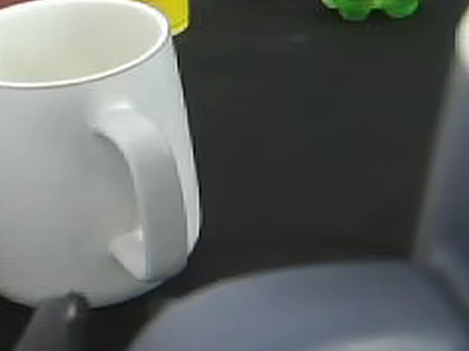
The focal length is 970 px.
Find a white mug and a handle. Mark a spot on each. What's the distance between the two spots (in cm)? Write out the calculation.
White mug: at (67, 119), depth ≈ 30.9 cm
Handle: at (152, 249), depth ≈ 29.6 cm
Gap across the image ≈ 4.8 cm
Depth gap = 30.9 - 29.6 = 1.3 cm
Distance = sqrt(gap across the image^2 + depth gap^2) = sqrt(4.8^2 + 1.3^2) = 5.0 cm
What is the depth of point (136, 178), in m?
0.29
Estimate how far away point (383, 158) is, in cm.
40.2
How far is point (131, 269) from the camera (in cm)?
31.1
